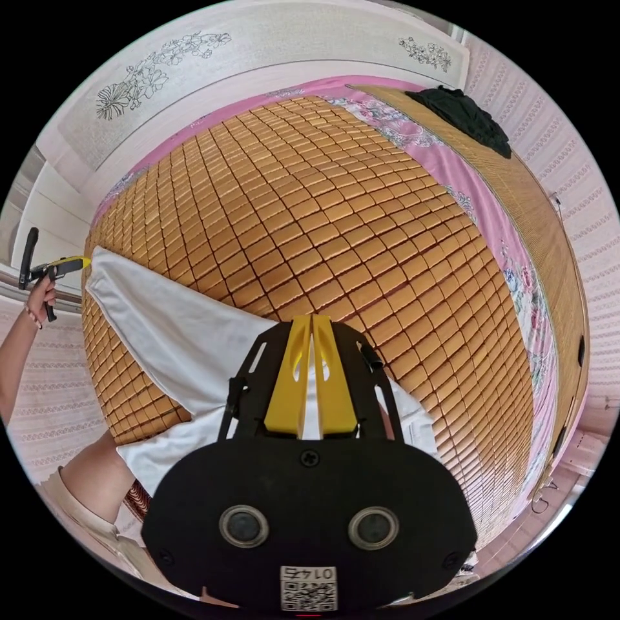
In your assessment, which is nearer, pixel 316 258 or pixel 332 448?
pixel 332 448

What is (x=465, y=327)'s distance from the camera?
8.19 inches

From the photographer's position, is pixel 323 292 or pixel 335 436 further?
pixel 323 292

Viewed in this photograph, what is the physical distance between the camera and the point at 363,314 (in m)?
0.211

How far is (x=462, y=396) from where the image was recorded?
197mm

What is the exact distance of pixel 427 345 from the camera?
8.08 inches

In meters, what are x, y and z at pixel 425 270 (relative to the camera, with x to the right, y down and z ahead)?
(0.159, -0.062, 0.218)

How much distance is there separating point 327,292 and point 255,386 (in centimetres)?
16.1

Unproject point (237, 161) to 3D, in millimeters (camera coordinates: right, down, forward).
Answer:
(-139, -288, 250)

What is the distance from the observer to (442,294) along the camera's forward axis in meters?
0.214

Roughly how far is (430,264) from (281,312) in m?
0.216

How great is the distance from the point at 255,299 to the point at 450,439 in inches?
14.07

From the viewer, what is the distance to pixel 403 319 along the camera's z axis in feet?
0.689

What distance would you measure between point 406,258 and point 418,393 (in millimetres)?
179

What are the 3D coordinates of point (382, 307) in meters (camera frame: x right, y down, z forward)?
(0.088, -0.009, 0.212)

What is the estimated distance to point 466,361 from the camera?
0.663 ft

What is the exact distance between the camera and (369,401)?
0.212 ft

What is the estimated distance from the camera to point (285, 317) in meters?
0.211

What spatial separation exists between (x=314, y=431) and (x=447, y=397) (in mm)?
191

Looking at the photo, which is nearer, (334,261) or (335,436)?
(335,436)

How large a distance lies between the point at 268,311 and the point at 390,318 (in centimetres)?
14.8
